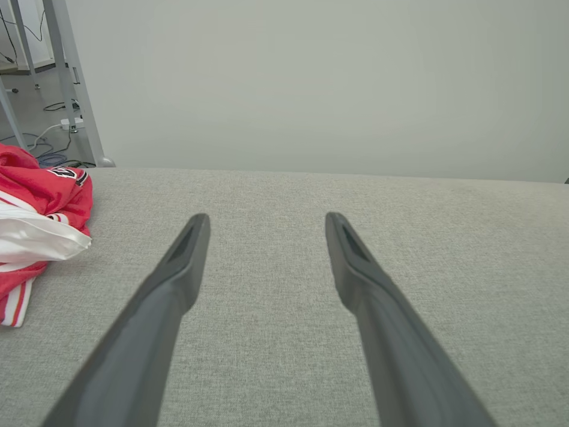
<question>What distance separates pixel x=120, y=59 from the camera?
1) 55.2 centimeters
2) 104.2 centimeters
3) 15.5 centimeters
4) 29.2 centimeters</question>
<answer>1</answer>
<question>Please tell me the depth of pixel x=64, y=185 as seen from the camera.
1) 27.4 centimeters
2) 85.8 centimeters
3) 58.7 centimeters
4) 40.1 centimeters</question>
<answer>1</answer>
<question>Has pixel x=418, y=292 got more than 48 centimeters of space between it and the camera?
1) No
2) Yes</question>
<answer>1</answer>
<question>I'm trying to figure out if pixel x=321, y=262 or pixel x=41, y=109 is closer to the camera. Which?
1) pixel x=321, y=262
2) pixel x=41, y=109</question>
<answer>1</answer>
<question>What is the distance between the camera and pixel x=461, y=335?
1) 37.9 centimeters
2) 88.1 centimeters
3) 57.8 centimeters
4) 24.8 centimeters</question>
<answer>4</answer>
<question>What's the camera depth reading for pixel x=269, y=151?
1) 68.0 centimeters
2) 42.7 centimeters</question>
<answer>1</answer>
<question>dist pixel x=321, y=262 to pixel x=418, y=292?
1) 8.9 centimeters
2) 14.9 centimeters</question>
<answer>1</answer>
